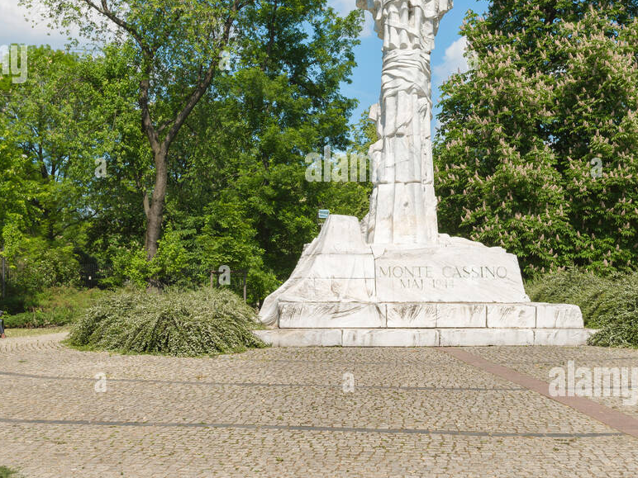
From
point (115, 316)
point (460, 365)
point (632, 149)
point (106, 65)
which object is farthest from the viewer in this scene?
point (106, 65)

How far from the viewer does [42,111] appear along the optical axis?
132 ft

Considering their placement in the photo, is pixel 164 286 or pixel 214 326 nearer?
pixel 214 326

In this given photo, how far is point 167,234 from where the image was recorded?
27.6 meters

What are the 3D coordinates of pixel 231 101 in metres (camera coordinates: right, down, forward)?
(-3.40, -5.36, 30.55)

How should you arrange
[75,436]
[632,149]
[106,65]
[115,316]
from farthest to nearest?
[106,65], [632,149], [115,316], [75,436]

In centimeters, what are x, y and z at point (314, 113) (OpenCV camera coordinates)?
(-18, -516, 3197)

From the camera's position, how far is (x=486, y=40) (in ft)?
87.4

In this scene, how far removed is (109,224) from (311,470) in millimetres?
32774

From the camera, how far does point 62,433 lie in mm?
7589

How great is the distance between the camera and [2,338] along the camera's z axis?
702 inches

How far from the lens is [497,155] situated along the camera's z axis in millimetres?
25262

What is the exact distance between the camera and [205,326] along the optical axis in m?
13.7

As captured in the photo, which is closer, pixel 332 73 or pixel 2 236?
pixel 2 236

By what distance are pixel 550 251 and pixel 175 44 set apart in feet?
53.6

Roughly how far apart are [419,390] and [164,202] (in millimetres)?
22059

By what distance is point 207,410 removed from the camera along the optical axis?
28.3ft

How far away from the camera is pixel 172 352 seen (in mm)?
13567

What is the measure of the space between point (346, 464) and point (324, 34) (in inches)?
1077

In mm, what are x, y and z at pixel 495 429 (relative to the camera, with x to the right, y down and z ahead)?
(1732, 1869, 7702)

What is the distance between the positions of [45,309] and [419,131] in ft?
43.2

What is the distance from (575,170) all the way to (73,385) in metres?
18.8

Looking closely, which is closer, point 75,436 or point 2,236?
point 75,436
